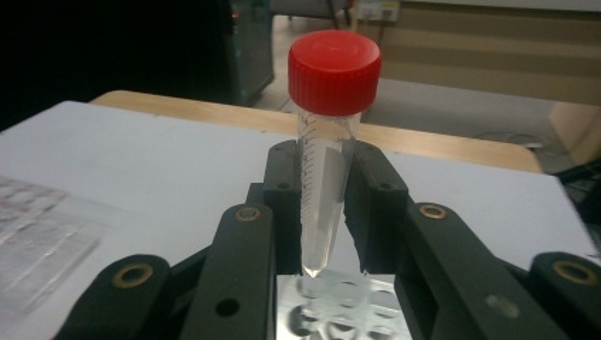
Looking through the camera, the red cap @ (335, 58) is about 0.06 metres away.
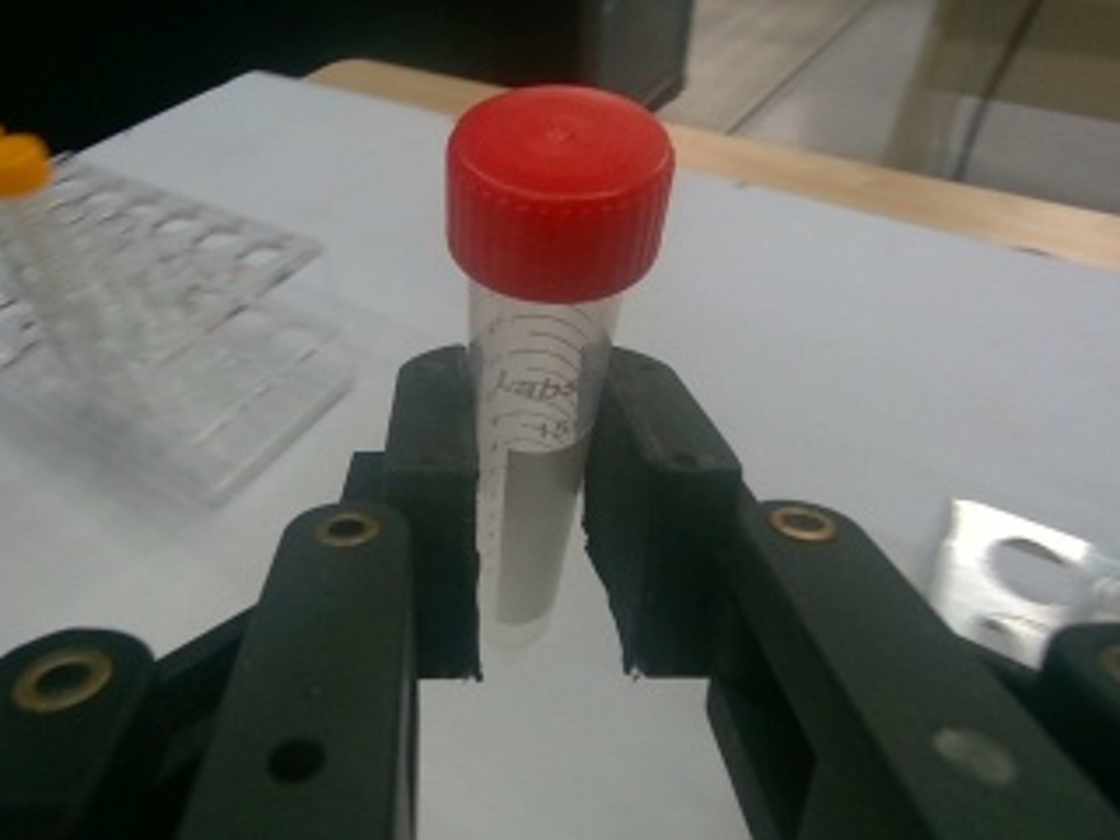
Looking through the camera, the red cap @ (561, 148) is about 0.07 metres away.
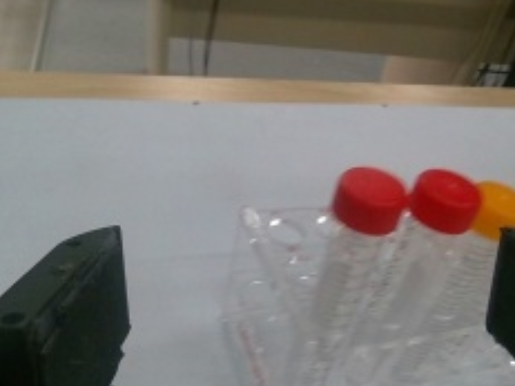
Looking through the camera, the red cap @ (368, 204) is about 0.14 metres away.
